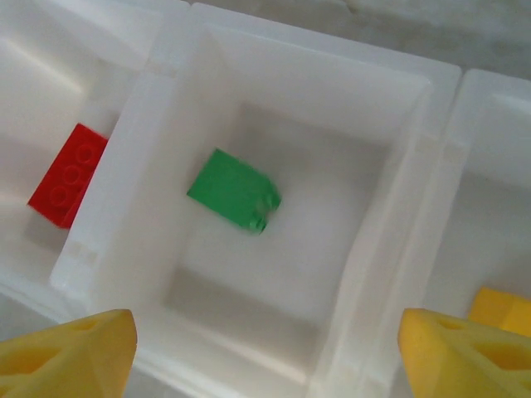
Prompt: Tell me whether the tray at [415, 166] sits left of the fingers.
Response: no

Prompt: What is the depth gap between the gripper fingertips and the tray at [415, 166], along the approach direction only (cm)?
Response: 4.7 centimeters

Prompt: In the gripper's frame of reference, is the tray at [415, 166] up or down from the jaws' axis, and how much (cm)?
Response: 3.2 centimeters up

